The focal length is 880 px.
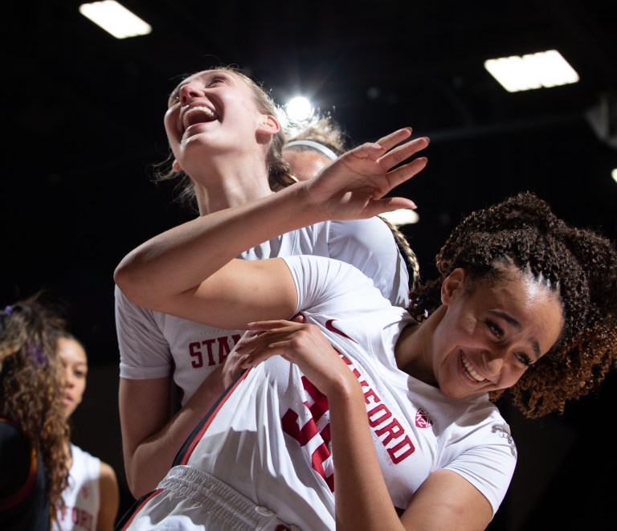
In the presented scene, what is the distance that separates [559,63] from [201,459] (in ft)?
12.1

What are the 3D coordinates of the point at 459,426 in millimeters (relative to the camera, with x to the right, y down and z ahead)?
(252, 269, 1466)

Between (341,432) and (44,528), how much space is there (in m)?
1.80

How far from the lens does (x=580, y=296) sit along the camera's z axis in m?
1.52

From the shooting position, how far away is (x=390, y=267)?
1.86 m

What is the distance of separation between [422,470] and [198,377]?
528mm

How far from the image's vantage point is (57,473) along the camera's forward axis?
3.13m

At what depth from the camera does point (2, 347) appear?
3082 millimetres

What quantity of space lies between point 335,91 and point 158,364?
3.59m

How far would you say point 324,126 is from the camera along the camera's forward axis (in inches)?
111

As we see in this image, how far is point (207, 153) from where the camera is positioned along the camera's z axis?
174 cm

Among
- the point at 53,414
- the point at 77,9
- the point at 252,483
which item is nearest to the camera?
the point at 252,483

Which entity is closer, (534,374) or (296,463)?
(296,463)

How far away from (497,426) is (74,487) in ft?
7.72

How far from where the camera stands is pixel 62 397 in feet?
10.5

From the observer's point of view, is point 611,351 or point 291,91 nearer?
point 611,351

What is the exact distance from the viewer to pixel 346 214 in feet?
4.56

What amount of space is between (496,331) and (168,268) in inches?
21.5

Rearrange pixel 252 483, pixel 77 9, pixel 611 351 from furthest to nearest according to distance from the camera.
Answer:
pixel 77 9 > pixel 611 351 > pixel 252 483

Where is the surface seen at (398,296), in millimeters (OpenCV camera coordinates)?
(190, 66, 1851)

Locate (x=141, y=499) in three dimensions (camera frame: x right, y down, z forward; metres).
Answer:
(-0.27, 0.37, 1.41)

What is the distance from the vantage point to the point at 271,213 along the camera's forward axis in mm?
1383

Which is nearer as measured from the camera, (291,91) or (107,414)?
(291,91)
